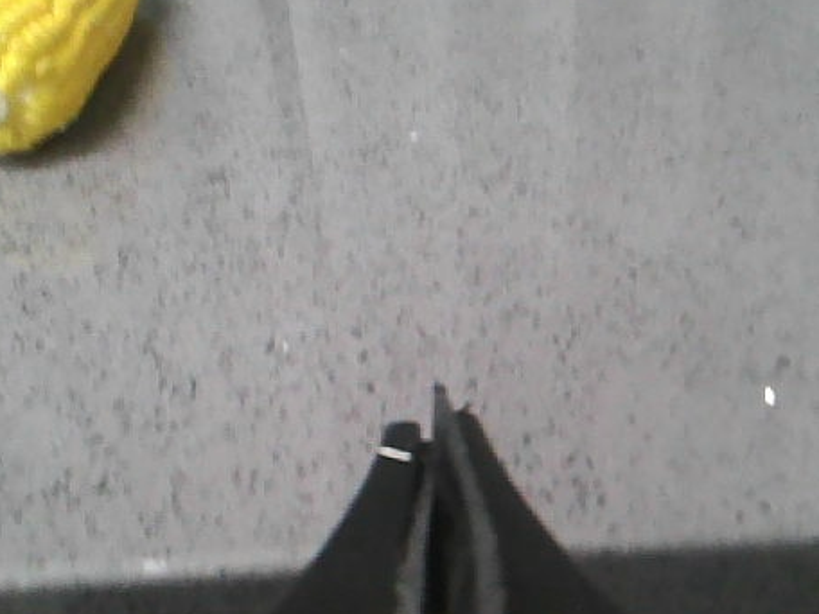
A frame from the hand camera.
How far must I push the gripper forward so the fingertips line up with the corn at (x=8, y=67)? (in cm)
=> 18.2 centimetres
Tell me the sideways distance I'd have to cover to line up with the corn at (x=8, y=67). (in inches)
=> left 5.3 inches
